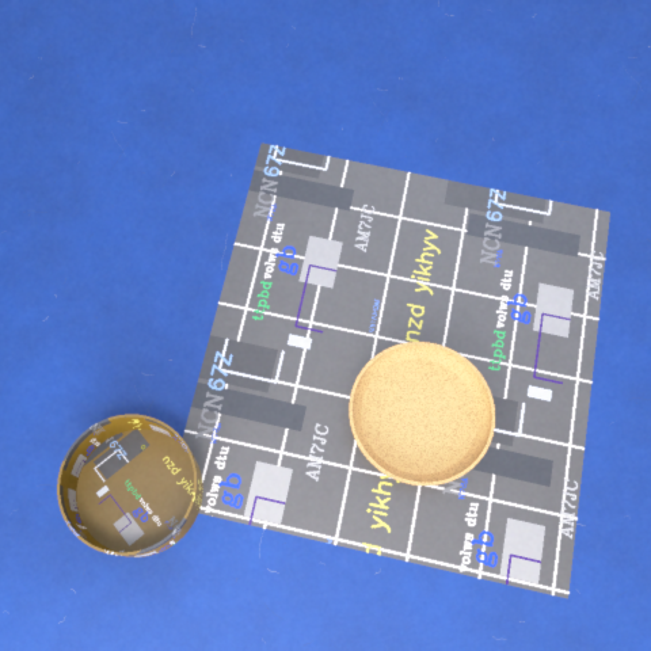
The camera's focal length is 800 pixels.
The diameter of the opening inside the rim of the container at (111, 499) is 3.6 inches.
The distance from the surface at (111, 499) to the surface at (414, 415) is 9.3 inches.
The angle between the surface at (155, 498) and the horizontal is 0°.
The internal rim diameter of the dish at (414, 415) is 4.1 inches.
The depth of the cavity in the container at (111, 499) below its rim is 1.7 inches.
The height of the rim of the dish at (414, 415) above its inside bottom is 0.6 inches.
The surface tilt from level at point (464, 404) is 0°.
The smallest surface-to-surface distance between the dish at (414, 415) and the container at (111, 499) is 4.6 inches.
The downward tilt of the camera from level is 72°.
